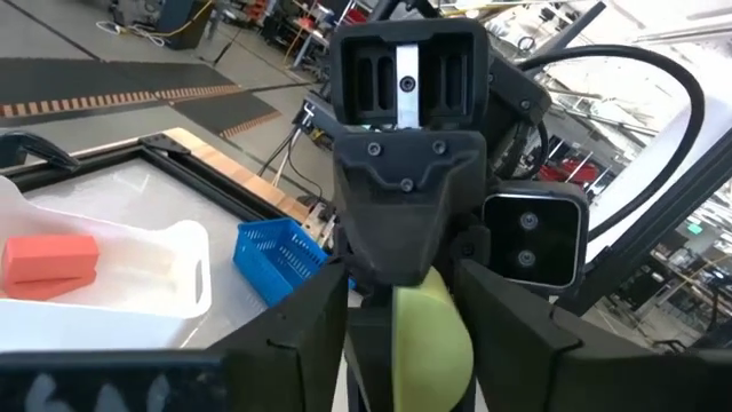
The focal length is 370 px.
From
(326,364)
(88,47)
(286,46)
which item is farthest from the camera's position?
(286,46)

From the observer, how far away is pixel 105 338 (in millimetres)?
297

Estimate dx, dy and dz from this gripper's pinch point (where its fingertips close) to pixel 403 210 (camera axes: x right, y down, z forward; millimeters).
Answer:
(2, -19, 24)

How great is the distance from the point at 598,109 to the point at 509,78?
14.317ft

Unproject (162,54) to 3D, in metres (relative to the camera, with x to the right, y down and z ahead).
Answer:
(-1.904, -1.430, 3.384)

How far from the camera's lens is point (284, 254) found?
59.5 centimetres

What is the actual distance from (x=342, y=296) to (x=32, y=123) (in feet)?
7.65

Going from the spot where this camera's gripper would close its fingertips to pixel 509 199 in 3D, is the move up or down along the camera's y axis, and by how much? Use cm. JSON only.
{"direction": "up", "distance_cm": 2.4}

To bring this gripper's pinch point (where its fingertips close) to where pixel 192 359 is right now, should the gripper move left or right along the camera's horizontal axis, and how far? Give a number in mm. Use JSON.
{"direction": "left", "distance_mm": 27}

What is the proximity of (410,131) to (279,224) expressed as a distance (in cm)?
45.5

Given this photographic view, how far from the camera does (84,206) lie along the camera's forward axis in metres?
0.46

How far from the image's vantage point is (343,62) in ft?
0.50

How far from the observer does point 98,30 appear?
3054mm

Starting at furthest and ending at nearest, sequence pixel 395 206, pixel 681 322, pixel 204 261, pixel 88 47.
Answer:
pixel 681 322
pixel 88 47
pixel 204 261
pixel 395 206

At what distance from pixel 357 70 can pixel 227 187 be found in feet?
1.82

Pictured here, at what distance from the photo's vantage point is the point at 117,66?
2.69 m

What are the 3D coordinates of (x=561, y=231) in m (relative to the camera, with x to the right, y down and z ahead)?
(0.091, 0.011, 0.176)

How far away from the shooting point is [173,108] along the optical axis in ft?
8.64

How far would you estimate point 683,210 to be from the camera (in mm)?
493

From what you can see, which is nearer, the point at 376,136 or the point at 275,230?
the point at 376,136

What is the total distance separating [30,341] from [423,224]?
32.6 centimetres

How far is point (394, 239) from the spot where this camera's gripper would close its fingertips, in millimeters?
13

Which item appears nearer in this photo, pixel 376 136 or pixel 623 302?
pixel 376 136

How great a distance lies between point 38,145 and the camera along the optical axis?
17.91 inches

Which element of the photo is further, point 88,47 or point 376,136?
point 88,47

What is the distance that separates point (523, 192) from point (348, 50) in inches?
4.13

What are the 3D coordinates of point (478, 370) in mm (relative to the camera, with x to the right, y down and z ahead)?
(26, 38, 88)
